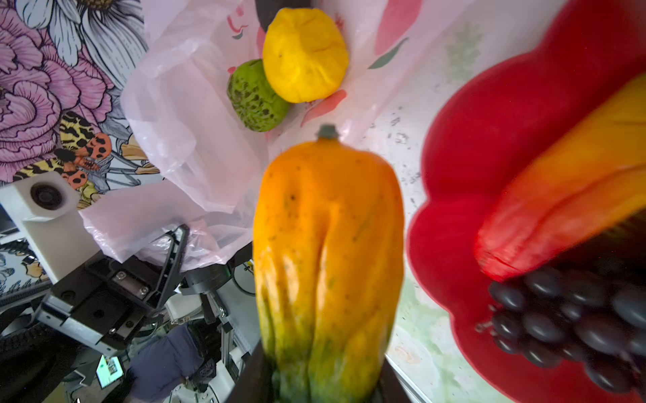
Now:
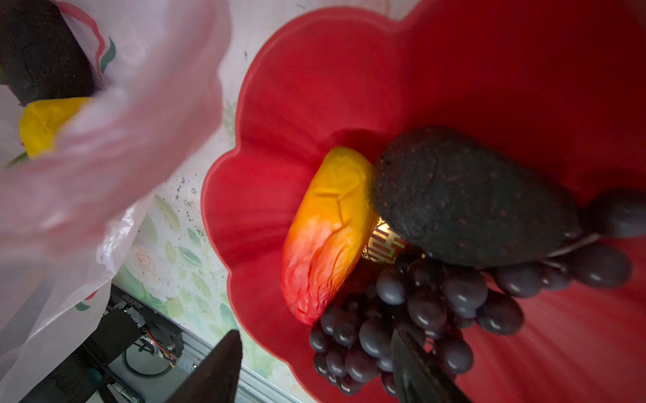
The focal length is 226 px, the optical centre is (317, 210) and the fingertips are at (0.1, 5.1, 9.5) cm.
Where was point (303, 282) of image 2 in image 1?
[522, 229]
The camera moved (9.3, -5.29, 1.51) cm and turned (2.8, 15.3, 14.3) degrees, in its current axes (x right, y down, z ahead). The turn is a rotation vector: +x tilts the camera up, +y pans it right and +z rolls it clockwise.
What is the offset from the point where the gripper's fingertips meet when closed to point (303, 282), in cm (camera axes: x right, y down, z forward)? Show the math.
In image 1: (522, 229)
Lens distortion: small
With the camera's turn undone = (522, 229) rotated by (-2.8, -15.3, -14.3) degrees = (432, 200)
Disparity in x = 432 - 303 = 129 px
Pixels from centre = 432 - 317 = 115 px
Depth = (focal length * move right - pixels from centre * move ahead) / disparity = (226 * 9.3 - 115 * 1.51) / 129 = (2101.8 - 173.65) / 129 = 1928.15 / 129 = 14.9 cm
Right of the camera: about -0.9 cm
Down from the camera: about 4.5 cm
Offset = (right, down, depth) - fingertips = (-0.9, 4.5, 14.9) - (0.1, 5.1, 9.5) = (-1.0, -0.6, 5.4) cm
Between the fingers? no
